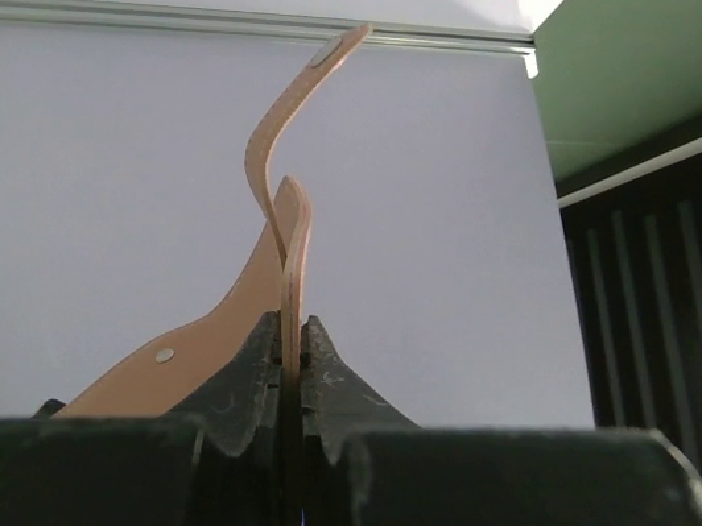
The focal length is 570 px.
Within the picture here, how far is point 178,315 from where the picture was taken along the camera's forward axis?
0.773 m

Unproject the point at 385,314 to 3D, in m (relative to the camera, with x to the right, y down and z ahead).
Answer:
(0.050, 0.076, 0.853)

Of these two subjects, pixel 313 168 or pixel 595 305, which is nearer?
pixel 313 168

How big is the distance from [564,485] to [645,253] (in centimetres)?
265.0

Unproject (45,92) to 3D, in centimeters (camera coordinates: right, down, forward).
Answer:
(-43.8, -24.4, 76.7)

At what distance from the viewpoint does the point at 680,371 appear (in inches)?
86.43

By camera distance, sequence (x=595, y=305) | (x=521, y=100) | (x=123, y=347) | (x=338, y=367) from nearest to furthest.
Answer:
1. (x=338, y=367)
2. (x=123, y=347)
3. (x=521, y=100)
4. (x=595, y=305)

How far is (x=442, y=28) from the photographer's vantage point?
95.5cm

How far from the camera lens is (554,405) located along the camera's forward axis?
2.950ft

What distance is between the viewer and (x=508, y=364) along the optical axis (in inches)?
35.07

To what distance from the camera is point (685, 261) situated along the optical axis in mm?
2242

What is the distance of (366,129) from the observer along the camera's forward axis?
90.4cm

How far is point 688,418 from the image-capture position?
7.030 ft

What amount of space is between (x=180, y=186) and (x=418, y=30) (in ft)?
1.552

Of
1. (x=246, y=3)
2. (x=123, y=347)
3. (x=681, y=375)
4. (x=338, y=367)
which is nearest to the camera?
(x=338, y=367)

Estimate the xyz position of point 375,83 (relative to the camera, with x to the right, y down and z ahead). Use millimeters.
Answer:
(38, -292, 922)

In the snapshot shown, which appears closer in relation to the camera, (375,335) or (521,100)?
(375,335)

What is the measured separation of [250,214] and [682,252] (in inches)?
78.60

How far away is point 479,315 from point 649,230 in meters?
1.832

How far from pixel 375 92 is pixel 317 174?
0.575 feet

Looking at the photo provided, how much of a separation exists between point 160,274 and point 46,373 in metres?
0.194

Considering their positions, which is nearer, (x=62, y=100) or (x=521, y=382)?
(x=62, y=100)

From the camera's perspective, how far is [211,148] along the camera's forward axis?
32.64 inches
